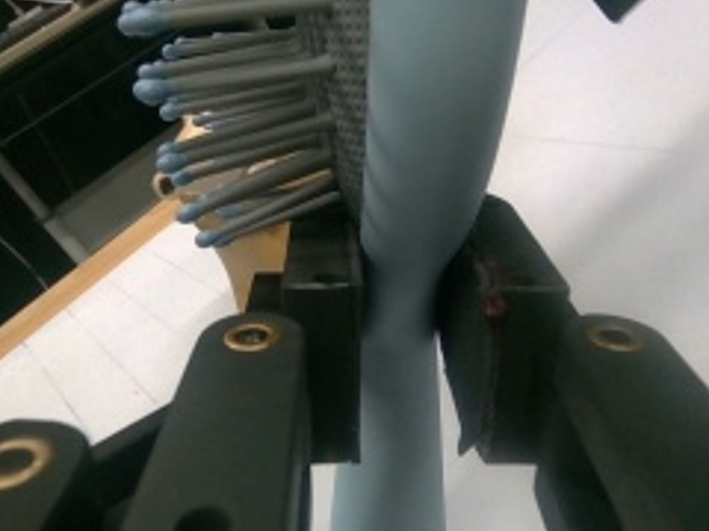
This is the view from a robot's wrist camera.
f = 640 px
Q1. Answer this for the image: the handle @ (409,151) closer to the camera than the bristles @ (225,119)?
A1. Yes.

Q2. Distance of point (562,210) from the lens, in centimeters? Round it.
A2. Approximately 26 cm.

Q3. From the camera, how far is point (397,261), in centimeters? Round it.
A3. Approximately 10 cm.

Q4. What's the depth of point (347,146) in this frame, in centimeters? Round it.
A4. Approximately 11 cm.

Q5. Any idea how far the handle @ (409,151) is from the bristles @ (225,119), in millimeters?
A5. Approximately 40 mm.

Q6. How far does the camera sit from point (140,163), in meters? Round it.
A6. Approximately 1.70 m.

